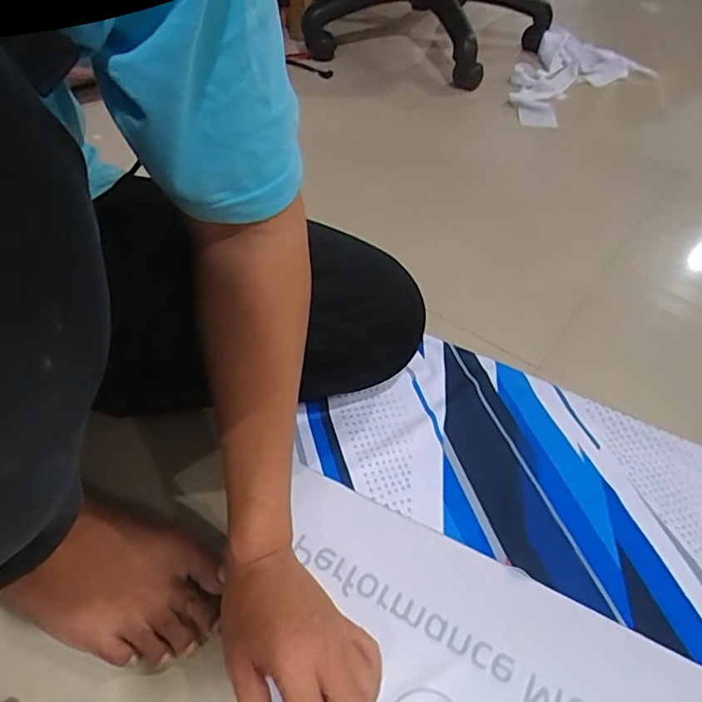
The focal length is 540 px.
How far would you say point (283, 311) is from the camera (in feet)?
1.252

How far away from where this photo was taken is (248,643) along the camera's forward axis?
1.263 ft

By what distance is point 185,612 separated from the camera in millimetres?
427

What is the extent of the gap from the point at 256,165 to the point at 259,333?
111 mm

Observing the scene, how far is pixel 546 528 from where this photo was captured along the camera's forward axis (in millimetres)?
500

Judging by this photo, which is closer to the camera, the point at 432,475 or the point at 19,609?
the point at 19,609

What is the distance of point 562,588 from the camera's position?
0.468 metres

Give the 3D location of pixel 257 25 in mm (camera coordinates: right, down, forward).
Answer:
(-48, -169, 281)

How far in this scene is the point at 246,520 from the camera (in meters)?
0.407

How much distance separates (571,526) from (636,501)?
7.7 centimetres

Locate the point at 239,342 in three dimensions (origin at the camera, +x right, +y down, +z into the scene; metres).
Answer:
(-0.078, -0.006, 0.376)

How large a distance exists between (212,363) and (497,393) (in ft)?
1.107

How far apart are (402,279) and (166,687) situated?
1.290 ft

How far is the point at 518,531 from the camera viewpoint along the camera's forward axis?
0.496 meters

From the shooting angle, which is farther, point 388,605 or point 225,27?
point 388,605

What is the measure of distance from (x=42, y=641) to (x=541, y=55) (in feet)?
4.155

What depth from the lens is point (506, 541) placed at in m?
0.492

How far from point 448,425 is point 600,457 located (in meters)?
0.161

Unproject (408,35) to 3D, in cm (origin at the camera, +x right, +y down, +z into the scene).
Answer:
(13.4, -73.4, 125.9)

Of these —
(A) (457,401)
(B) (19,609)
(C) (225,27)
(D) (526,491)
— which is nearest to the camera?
(C) (225,27)

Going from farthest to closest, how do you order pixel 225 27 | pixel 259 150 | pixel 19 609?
pixel 19 609, pixel 259 150, pixel 225 27

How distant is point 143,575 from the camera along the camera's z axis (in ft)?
1.396

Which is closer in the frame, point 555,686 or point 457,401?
point 555,686
